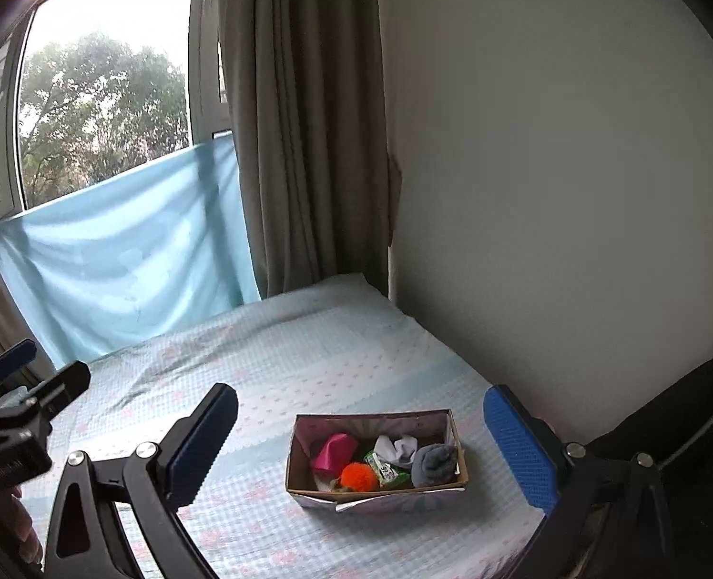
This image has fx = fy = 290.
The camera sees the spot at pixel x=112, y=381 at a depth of 0.690 m.
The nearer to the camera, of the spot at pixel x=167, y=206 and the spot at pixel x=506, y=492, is the spot at pixel x=506, y=492.
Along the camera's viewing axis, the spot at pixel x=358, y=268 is 1.249 m out.
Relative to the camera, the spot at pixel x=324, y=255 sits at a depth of 1.155 m.
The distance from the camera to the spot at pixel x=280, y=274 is 1.068 m.
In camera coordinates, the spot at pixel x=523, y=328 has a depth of 0.690 m.
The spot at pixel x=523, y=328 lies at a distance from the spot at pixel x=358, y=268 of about 0.734 m.
